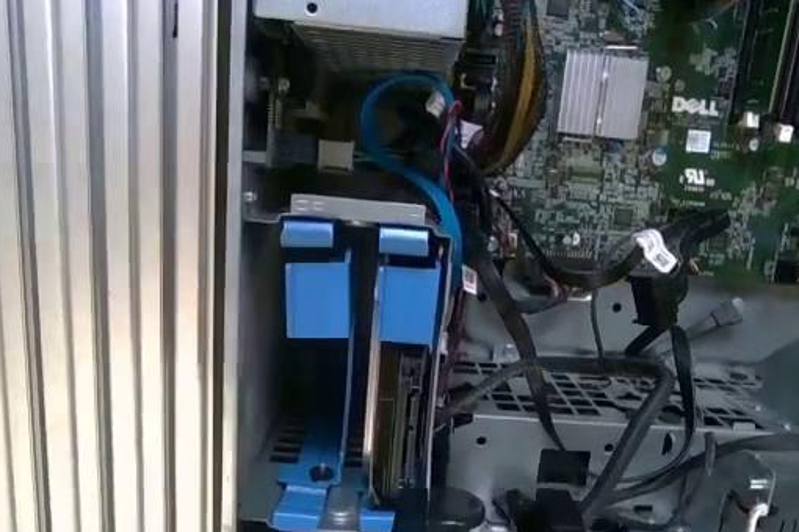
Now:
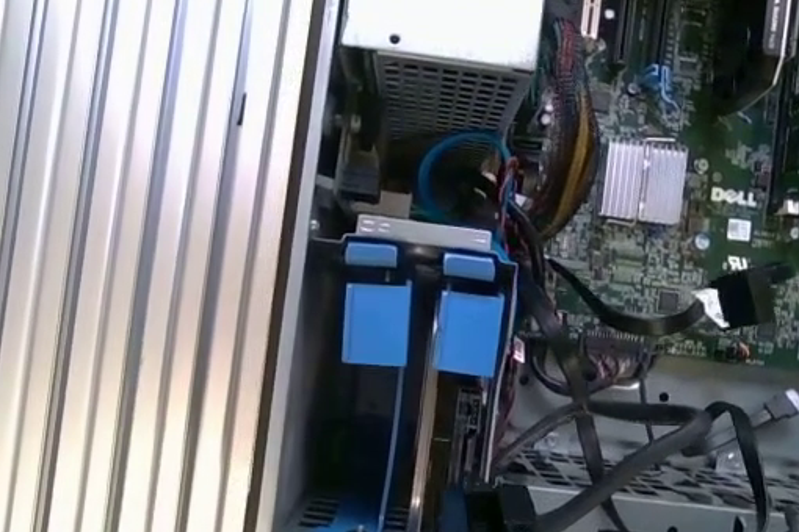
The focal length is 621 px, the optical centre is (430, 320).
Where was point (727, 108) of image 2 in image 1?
[690, 16]
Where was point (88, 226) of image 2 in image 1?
[32, 158]
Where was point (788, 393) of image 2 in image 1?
[735, 301]
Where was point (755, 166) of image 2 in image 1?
[720, 72]
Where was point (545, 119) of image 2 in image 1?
[499, 30]
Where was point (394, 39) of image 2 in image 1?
[311, 8]
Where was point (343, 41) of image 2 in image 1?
[256, 12]
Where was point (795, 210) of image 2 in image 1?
[754, 123]
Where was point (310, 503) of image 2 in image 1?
[281, 431]
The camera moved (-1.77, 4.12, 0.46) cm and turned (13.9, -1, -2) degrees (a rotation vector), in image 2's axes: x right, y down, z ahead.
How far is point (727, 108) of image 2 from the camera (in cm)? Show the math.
Match in image 1: (690, 16)
Lens distortion: small
Corrected for the turn = (690, 16) rotated by (-13.9, 1, 2) degrees = (689, 193)
Disparity in y = 193 - 108 = 85 px
Pixels from centre = 193 - 320 = -127 px
Depth = (focal length * move down - pixels from centre * move ahead) / disparity = (621 * 4.12 - (-127) * 0.46) / 85 = (2558.52 - (-58.42)) / 85 = 2616.94 / 85 = 30.8 cm
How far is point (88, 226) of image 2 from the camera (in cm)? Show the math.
Match in image 1: (32, 158)
Lens distortion: small
Corrected for the turn = (32, 158) rotated by (-13.9, 1, 2) degrees = (64, 300)
Disparity in y = 300 - 226 = 74 px
Pixels from centre = 300 - 320 = -20 px
Depth = (focal length * move down - pixels from centre * move ahead) / disparity = (621 * 4.12 - (-20) * 0.46) / 74 = (2558.52 - (-9.2)) / 74 = 2567.72 / 74 = 34.7 cm
